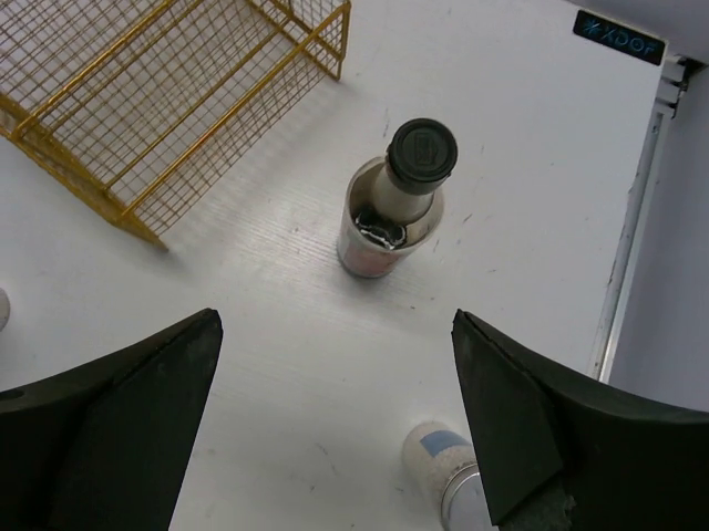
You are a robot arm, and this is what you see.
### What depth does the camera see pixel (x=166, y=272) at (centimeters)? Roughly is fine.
It's roughly 42cm from the lens.

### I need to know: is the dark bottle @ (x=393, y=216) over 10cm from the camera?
yes

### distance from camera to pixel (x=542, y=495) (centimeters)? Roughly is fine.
That's 8cm.

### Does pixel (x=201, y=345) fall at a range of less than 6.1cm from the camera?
no

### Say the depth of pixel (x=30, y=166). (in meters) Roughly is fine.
I'd estimate 0.43m.

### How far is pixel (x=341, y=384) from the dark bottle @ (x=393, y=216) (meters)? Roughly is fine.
I'd say 0.23m.

